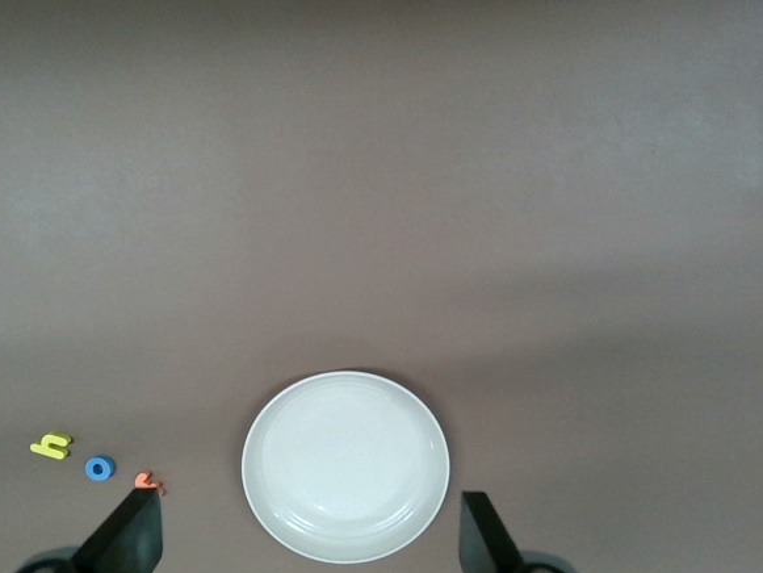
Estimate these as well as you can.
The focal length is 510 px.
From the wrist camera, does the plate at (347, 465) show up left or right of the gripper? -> Right.
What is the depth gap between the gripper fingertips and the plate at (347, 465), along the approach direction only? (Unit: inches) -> 13.0 inches.
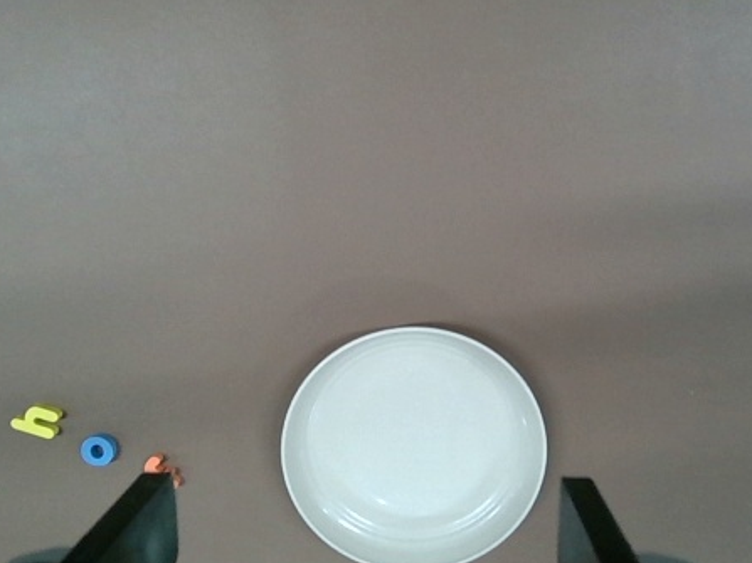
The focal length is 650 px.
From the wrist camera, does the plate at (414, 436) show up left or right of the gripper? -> Right.
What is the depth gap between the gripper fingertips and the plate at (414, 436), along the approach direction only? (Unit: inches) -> 13.0 inches.
